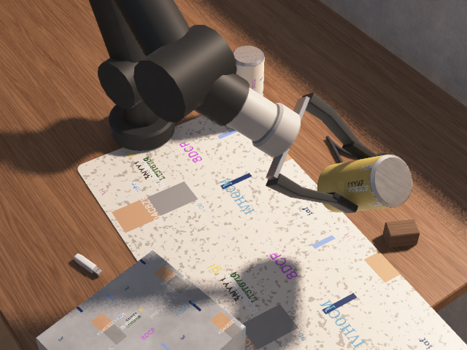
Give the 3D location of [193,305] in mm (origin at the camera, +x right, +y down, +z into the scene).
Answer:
(-51, 165, 1000)

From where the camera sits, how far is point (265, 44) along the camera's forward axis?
4.882 ft

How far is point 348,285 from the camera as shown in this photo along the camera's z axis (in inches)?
43.46

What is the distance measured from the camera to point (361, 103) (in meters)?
1.372

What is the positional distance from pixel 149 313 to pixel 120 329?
4.1 centimetres

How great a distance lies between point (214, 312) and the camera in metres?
0.992

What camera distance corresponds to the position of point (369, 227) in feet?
3.867

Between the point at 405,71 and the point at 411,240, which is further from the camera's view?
the point at 405,71

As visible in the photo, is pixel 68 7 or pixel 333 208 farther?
pixel 68 7

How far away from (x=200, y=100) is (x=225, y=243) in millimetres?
319

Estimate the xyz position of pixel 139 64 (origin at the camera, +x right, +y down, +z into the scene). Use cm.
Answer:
(-10.6, -12.4, 89.1)

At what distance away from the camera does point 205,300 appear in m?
1.005

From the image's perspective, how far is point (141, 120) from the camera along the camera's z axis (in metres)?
1.266

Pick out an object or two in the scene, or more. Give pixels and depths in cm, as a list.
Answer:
- block (400, 233): 113.5 cm
- plug (87, 265): 111.6 cm

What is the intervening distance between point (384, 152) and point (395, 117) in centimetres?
10.0

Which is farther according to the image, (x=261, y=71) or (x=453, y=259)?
(x=261, y=71)

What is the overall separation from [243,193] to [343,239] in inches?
6.77

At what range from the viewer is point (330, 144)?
4.246 feet
